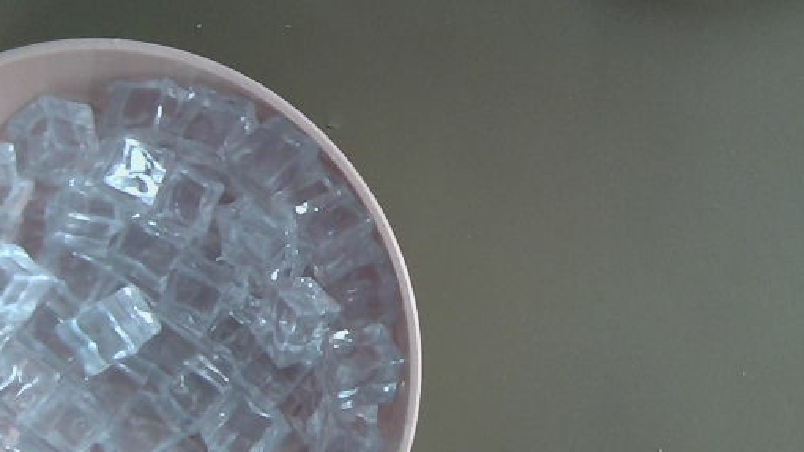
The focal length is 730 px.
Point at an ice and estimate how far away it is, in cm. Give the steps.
Pixel: (51, 134)
Edges: (21, 166), (83, 104)
Size in pixels = sqrt((83 - 21)^2 + (166 - 104)^2) = 88 px
Physical size: about 3.1 cm
Distance = focal length * physical size / size in pixels = 730 * 3.1 / 88 = 25.7 cm
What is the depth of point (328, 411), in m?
0.259
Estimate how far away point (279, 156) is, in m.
0.247
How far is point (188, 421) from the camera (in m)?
0.275
